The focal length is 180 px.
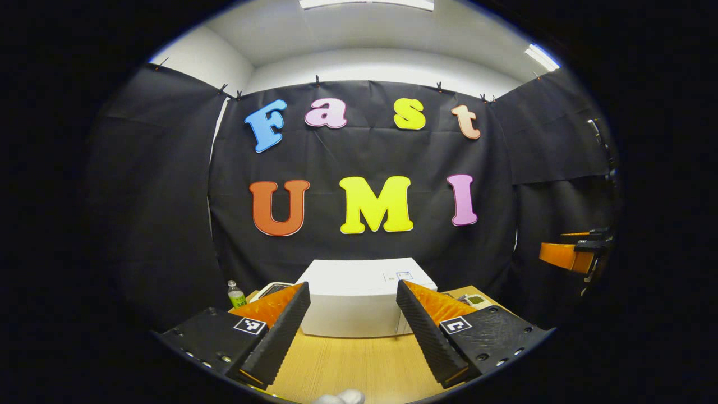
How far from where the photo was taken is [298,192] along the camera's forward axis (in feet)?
2.549

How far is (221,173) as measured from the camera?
0.706 m

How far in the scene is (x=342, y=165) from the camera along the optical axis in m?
0.798

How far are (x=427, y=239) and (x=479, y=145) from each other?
2.249 feet

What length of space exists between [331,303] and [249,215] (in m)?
0.611

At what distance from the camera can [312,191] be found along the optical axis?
0.782 m

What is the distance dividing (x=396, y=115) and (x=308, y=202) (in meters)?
0.673

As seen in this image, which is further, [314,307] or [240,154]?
[240,154]

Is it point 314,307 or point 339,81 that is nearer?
point 314,307

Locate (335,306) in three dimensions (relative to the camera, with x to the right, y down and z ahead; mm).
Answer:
(-54, 283, 375)

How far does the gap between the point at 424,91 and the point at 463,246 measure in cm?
106.6

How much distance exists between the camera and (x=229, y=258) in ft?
2.333

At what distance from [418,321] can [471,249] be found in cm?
89.9

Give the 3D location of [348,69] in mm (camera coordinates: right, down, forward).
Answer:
(-57, -966, 819)

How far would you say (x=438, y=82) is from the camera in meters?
0.872

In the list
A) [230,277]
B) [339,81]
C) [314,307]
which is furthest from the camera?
[339,81]

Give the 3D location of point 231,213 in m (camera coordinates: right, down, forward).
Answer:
(-0.608, 0.048, 0.713)

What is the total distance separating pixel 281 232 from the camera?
0.756 meters

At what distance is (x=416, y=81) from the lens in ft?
2.826

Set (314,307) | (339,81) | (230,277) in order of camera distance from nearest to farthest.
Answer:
1. (314,307)
2. (230,277)
3. (339,81)

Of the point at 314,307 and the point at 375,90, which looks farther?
the point at 375,90

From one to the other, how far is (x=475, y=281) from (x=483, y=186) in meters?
0.592

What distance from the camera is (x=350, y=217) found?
2.613 feet
